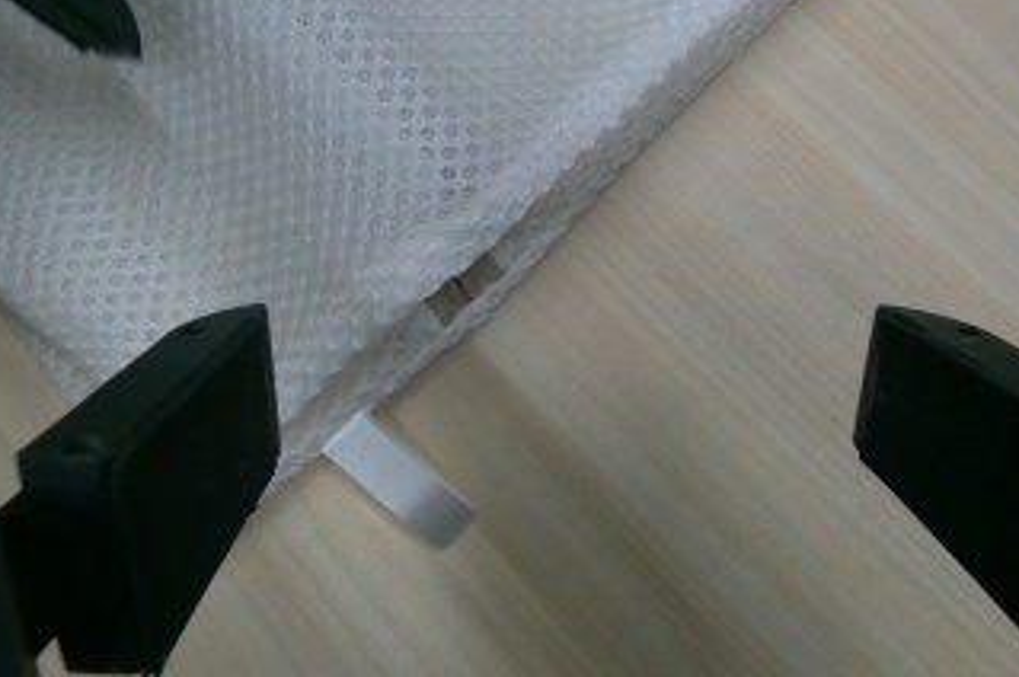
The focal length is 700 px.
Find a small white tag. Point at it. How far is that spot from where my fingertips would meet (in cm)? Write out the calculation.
Where the fingertips would meet: pixel (561, 333), depth ≈ 11.2 cm
Small white tag: pixel (391, 474), depth ≈ 13.8 cm
Forward = object depth - fingertip depth = 13.8 - 11.2 = 2.6 cm
Right of the fingertips ≈ -3.2 cm
Down from the fingertips ≈ 2.9 cm
Total distance = sqrt(forward^2 + right^2 + down^2) = sqrt(2.6^2 + (-3.2)^2 + 2.9^2) = 5.0 cm
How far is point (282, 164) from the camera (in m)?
0.144
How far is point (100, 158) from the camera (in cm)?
15.0
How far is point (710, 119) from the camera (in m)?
0.151
